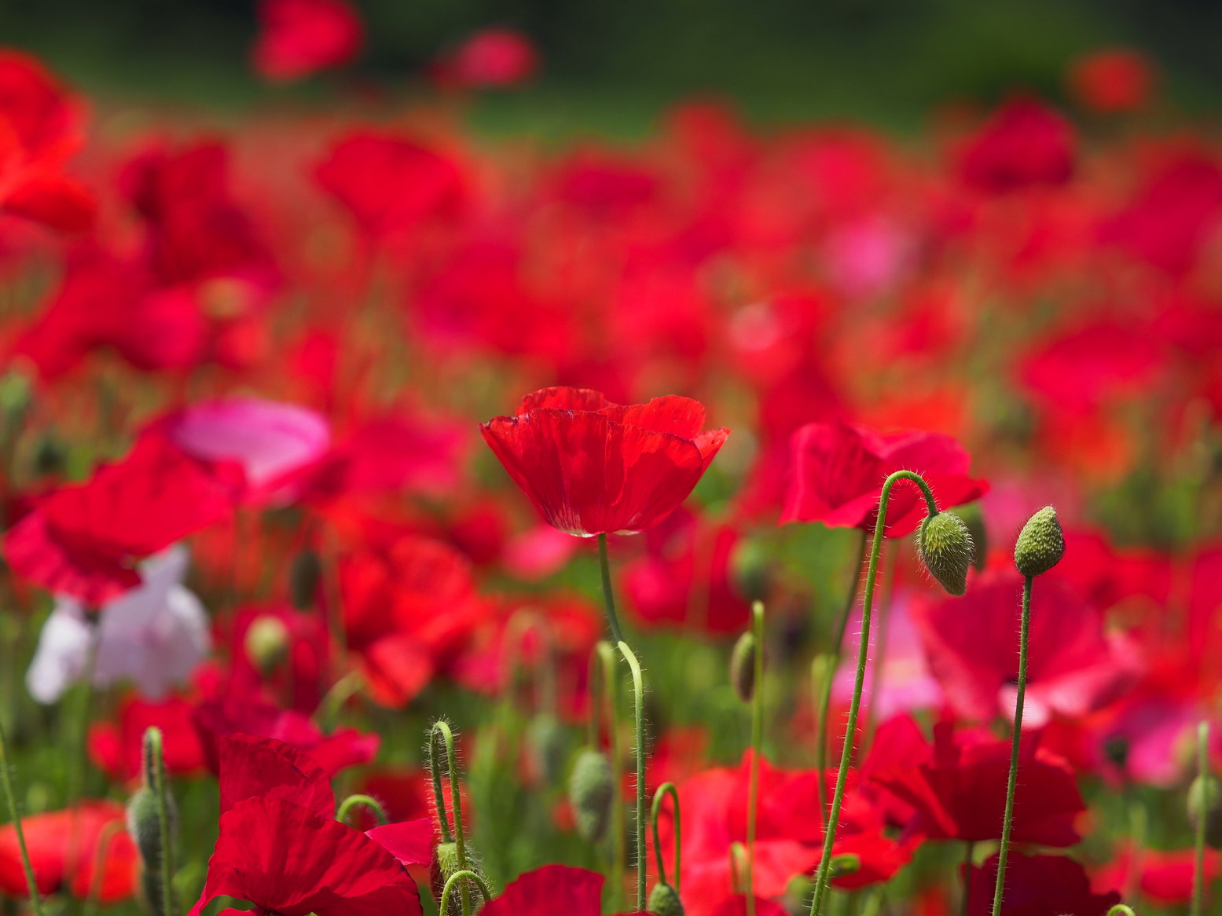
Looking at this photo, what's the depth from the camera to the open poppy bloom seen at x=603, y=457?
I'd estimate 502 mm.
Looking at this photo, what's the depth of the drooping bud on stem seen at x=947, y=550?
I'd estimate 504 mm.
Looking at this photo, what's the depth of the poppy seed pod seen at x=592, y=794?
I'd estimate 591 mm.
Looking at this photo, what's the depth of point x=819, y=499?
I'd estimate 548 mm.
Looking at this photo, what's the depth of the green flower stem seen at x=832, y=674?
I'd estimate 543 mm.
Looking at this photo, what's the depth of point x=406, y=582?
I'd estimate 737 mm.
